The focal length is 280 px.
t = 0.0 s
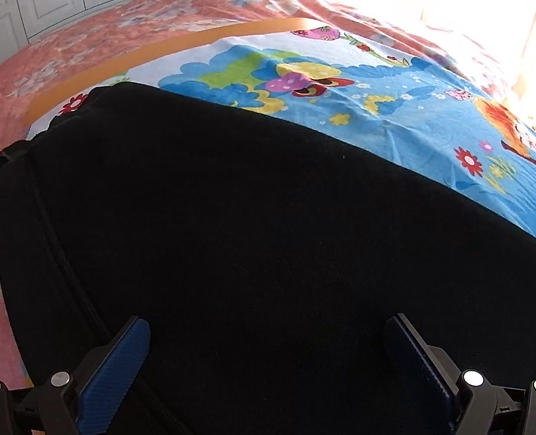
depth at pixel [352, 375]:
9.2 cm.
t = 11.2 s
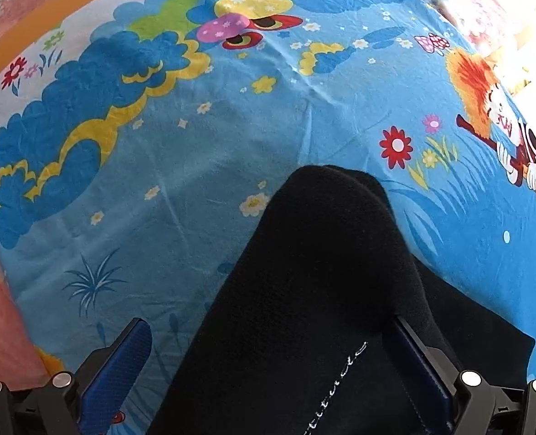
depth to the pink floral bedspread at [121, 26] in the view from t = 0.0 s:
62.5 cm.
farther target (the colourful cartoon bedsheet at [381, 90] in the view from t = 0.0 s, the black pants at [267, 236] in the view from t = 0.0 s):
The colourful cartoon bedsheet.
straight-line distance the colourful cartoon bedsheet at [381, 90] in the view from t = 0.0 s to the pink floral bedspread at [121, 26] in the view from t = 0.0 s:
79.8 cm.
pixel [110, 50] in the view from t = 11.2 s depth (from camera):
22.0 cm.
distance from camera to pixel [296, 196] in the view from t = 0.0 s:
14.1 cm.
